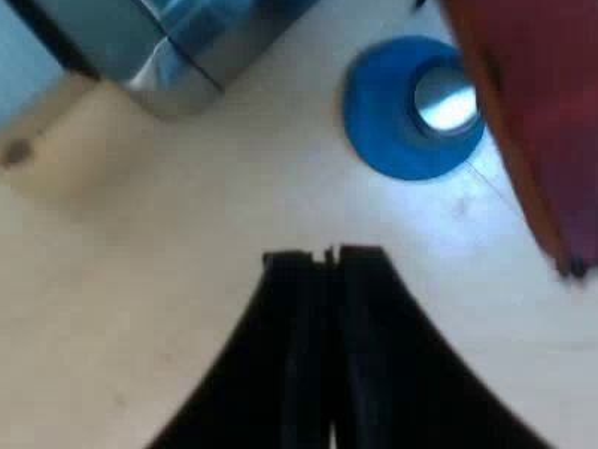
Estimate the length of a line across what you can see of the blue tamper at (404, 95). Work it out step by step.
Physical size ≈ 5.0 cm
Edges: (388, 40), (430, 179)
Apparent size = √((430 − 388)² + (179 − 40)²) = 145 px
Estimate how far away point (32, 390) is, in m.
0.320
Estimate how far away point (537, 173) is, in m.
0.131
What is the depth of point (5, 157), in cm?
31.5
